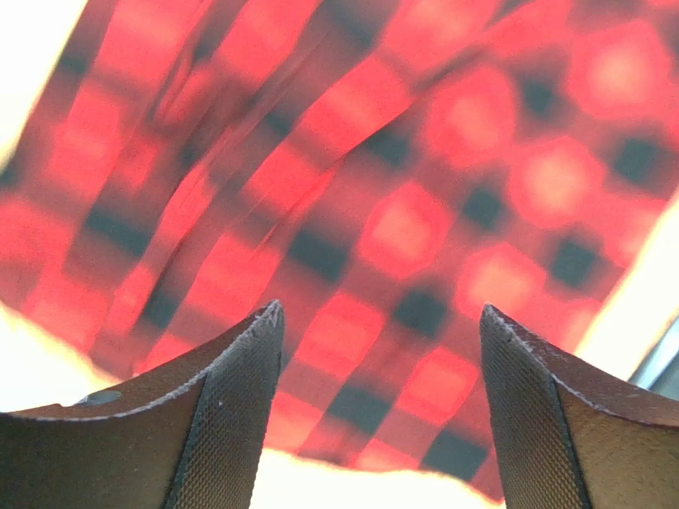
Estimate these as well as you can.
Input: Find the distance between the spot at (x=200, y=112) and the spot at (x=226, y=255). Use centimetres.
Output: Straight-line distance, the spot at (x=200, y=112) to the spot at (x=226, y=255): 9.1 cm.
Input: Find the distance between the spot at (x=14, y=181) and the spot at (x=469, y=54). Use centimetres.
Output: Straight-line distance, the spot at (x=14, y=181) to the spot at (x=469, y=54): 29.5 cm.
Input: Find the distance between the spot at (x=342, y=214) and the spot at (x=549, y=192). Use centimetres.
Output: Straight-line distance, the spot at (x=342, y=214) to the spot at (x=549, y=192): 13.9 cm.
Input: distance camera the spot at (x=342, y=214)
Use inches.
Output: The spot at (x=342, y=214) lies at roughly 11.9 in from the camera.
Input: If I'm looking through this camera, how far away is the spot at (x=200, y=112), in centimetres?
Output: Measured from the camera, the spot at (x=200, y=112) is 29.5 cm away.
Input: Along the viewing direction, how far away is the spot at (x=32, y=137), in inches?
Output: From the viewpoint of this photo, the spot at (x=32, y=137) is 11.9 in away.
